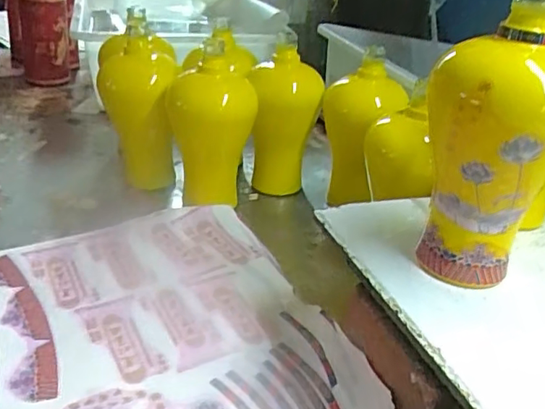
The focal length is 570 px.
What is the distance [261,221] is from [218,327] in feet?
0.752

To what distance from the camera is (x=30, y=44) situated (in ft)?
3.616

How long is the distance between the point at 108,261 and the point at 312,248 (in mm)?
238

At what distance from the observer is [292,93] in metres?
0.730

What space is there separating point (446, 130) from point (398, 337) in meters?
0.146

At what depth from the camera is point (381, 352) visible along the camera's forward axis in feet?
1.360

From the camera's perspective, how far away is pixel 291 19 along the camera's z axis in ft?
3.478

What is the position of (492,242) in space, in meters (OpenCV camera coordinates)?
(0.157, 0.027, 0.405)

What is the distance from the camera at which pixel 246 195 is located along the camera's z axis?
0.809 metres

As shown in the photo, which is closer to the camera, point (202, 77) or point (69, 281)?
point (69, 281)

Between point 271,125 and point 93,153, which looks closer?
point 271,125

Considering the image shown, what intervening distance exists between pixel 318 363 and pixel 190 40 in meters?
0.628

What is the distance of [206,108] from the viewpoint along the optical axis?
67.6cm

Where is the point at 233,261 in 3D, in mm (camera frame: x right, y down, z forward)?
(-45, 66, 661)

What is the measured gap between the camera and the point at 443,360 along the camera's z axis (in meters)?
0.355

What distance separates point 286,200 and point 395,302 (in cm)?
39.6

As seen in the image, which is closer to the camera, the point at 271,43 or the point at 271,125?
the point at 271,125

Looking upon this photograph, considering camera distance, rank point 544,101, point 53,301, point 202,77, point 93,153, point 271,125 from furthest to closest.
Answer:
1. point 93,153
2. point 271,125
3. point 202,77
4. point 53,301
5. point 544,101

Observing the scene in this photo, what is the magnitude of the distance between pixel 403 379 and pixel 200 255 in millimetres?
334

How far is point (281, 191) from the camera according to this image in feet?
2.705

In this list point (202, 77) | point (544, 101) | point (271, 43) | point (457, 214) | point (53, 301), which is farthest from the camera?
point (271, 43)

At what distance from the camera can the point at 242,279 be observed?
63.6cm

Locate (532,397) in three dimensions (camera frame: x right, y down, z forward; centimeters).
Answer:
(15.1, 11.2, 33.1)
